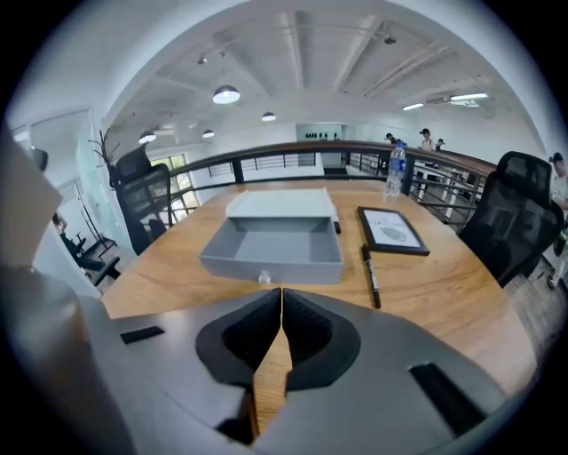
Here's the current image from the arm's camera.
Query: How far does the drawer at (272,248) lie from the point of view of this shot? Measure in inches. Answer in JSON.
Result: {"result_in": 11.6}
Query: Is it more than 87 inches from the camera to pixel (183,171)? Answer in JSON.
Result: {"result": false}
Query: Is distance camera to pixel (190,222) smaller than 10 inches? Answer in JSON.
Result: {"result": false}
